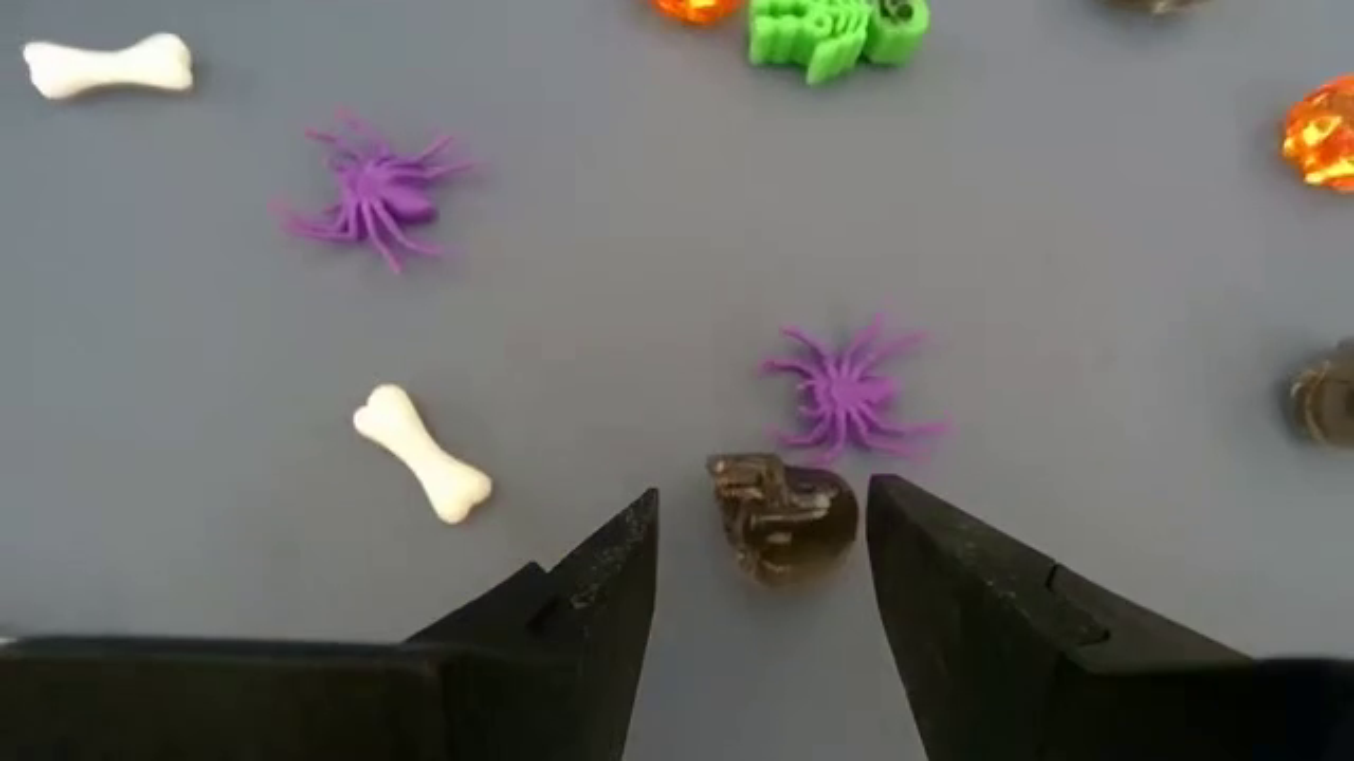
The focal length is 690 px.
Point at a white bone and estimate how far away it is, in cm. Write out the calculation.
Position in the image: (458, 487)
Opposite edges: (368, 399), (473, 507)
Apparent span = √((473 - 368)² + (507 - 399)²) = 151 px
Physical span ≈ 2.4 cm
Depth = focal length · physical span / apparent span = 690 · 2.4 / 151 = 11.0 cm
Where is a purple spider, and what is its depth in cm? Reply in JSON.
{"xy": [849, 394], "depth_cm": 11.8}
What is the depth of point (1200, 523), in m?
0.121
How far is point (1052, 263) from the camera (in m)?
0.131
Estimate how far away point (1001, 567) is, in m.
0.072
